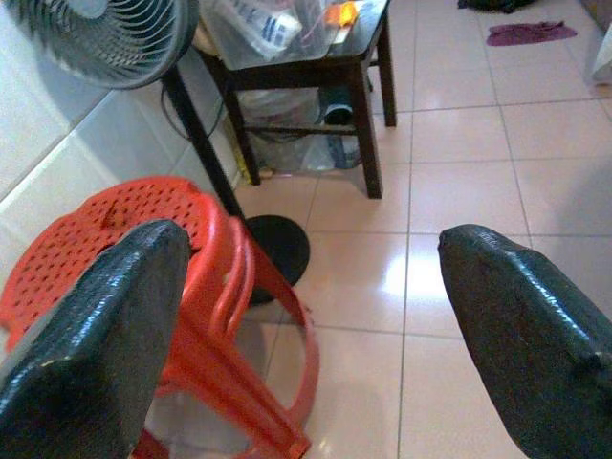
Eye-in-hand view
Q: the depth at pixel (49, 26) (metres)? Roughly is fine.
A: approx. 0.52 metres
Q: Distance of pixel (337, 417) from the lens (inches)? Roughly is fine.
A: approx. 29 inches
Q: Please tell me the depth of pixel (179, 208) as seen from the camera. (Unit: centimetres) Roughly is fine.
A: approx. 51 centimetres
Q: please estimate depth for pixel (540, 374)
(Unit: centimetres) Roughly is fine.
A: approx. 7 centimetres
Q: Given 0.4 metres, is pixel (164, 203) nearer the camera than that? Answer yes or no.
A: no
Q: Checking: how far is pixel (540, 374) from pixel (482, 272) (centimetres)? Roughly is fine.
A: approx. 2 centimetres
